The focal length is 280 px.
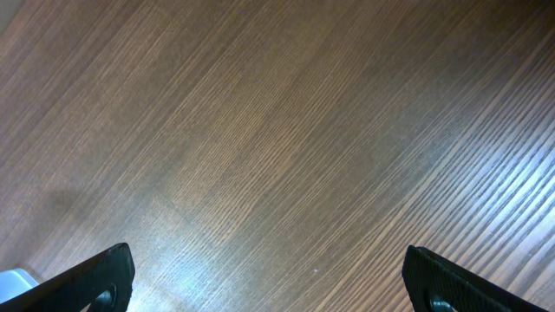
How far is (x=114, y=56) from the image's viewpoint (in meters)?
0.331

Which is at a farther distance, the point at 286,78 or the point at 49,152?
the point at 49,152

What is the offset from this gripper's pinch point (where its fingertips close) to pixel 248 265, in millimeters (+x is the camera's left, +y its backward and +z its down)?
(29, -213, 87)

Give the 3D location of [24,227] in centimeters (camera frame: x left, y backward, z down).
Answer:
(30.5, -34.0, 8.9)

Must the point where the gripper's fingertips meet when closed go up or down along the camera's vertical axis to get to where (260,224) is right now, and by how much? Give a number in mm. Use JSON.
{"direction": "down", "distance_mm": 41}

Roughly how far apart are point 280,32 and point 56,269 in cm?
38.2

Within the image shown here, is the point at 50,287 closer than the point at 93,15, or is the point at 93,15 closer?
the point at 50,287

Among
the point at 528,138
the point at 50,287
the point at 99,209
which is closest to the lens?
the point at 50,287

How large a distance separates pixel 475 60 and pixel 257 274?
321 mm

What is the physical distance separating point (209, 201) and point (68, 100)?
0.212m

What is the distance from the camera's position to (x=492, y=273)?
0.281 m

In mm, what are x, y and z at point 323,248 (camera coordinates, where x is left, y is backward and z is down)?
(-52, -300, 100)

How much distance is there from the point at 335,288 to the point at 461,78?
0.255 meters

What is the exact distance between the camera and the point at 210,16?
1.045 ft

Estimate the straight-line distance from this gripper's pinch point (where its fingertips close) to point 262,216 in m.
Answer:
0.216

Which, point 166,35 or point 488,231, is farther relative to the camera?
point 166,35

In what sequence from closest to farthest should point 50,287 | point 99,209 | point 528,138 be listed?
point 50,287 < point 528,138 < point 99,209

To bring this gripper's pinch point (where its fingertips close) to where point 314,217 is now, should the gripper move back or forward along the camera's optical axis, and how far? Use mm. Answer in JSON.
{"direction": "forward", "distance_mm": 207}

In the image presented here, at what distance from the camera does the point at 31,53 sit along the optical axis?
34.3 centimetres

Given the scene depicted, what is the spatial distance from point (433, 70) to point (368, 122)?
8.5cm

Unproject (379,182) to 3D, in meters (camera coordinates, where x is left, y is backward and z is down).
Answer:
(-0.110, -0.295, 0.029)

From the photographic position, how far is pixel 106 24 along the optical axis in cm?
33.3

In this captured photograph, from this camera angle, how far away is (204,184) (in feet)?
1.035

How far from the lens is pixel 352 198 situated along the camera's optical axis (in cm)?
29.7

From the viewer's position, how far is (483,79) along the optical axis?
0.285 metres

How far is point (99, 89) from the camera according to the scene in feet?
1.089

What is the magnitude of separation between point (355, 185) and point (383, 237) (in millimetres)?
62
